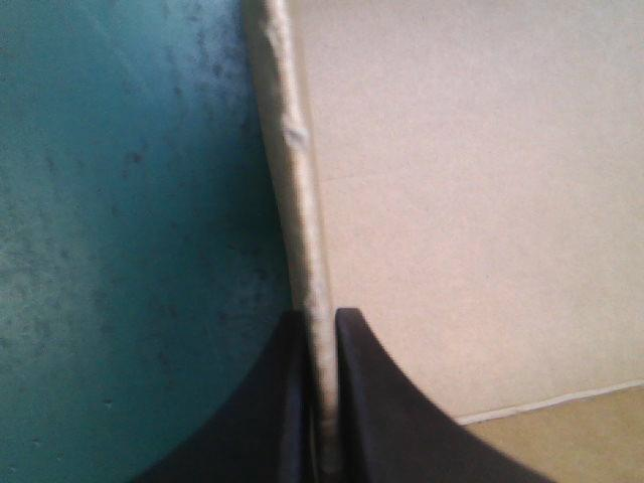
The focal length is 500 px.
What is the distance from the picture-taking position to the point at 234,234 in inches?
7.32

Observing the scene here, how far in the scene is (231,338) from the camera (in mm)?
195

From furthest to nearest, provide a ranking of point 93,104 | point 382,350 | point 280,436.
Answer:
point 93,104 > point 382,350 > point 280,436

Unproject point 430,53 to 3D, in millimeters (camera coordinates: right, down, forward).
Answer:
(39, -57, 174)

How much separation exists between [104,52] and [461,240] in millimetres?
144

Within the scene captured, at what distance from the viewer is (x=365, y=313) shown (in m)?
0.19

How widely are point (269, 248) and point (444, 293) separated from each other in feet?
0.23

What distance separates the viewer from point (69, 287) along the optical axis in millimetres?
181

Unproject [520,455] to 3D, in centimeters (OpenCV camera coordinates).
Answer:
(8.0, 9.4, 19.8)

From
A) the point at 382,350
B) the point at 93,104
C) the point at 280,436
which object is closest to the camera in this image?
the point at 280,436

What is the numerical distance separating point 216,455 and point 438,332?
14.9cm

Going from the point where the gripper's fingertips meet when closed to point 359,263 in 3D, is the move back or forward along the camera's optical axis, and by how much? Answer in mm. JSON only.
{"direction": "forward", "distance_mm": 69}

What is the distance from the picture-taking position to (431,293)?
196 mm

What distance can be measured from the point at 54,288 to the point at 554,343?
198 mm

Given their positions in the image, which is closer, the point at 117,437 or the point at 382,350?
the point at 382,350

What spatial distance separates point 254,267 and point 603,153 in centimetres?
14.1

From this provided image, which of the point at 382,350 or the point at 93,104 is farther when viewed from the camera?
the point at 93,104

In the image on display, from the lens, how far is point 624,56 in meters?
0.19

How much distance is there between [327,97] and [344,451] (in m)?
0.12

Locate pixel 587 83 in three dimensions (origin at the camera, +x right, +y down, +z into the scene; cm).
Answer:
(10.0, -5.0, 18.7)

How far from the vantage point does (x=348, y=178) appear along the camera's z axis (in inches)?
7.11

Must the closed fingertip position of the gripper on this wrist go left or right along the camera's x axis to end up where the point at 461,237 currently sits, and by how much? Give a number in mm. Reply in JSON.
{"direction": "right", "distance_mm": 54}

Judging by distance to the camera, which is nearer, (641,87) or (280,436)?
(280,436)

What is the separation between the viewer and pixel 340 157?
7.02 inches

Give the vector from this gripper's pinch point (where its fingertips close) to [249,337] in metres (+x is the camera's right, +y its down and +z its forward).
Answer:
(-0.029, 0.016, 0.076)

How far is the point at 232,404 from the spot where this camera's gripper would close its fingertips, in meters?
0.04

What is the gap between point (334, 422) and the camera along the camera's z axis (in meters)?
0.10
